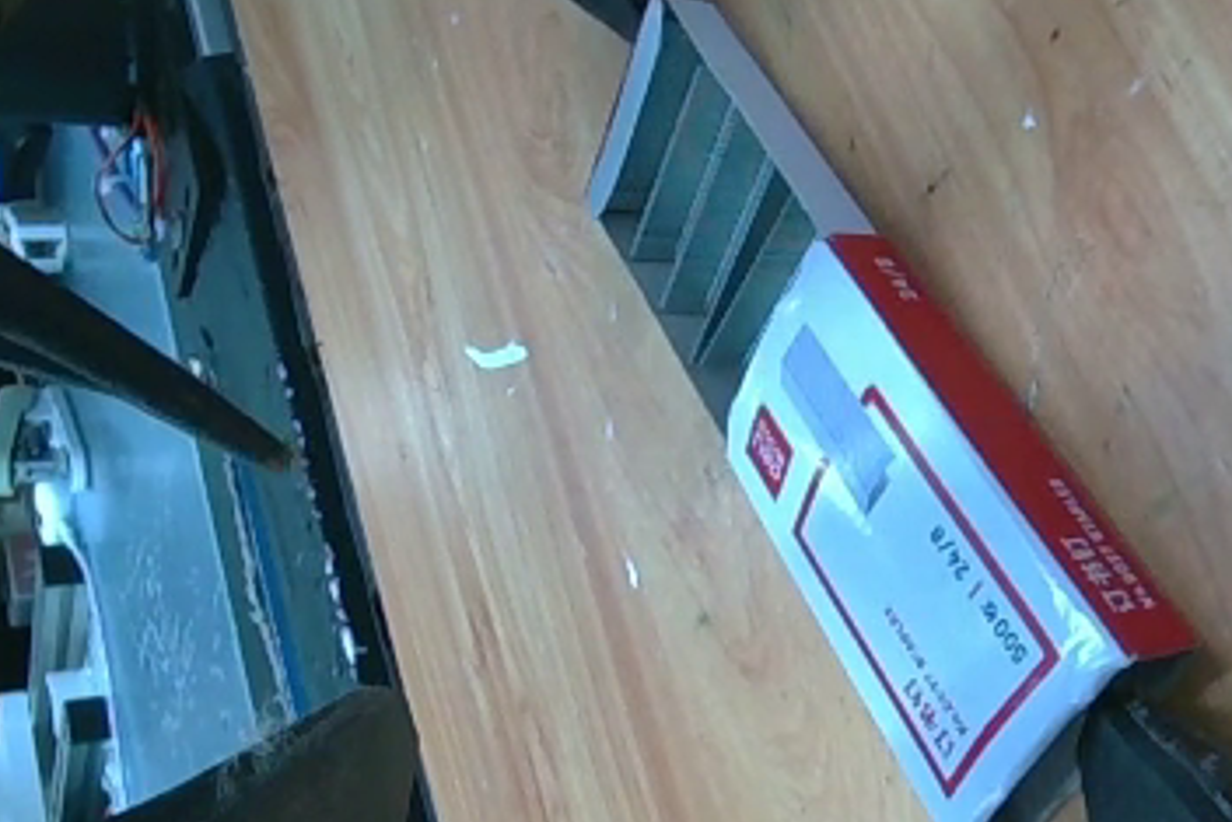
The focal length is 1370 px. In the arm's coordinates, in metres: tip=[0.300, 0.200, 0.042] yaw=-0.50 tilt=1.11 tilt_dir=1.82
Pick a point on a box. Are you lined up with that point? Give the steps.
Box: at (974, 592)
Where the gripper would land if it went straight down: (903, 695)
Error right in the image ≈ 0.012 m
Error up in the image ≈ 0.015 m
Image right, in the arm's axes = (cos(yaw), sin(yaw)) = (cos(-0.50), sin(-0.50)) = (0.878, -0.479)
Image up, in the arm's axes = (-sin(yaw), cos(yaw)) = (0.479, 0.878)
Move = error right * image right + error up * image up = 0.012 * (0.878, -0.479) + 0.015 * (0.479, 0.878) = (0.018, 0.007) m
Target = tip + move = (0.300, 0.200) + (0.018, 0.007) = (0.318, 0.207) m
Length of the move = sqrt(0.018^2 + 0.007^2) = 0.019 m
Lined up (within 0.02 m)? 0.019 < 0.02, so yes
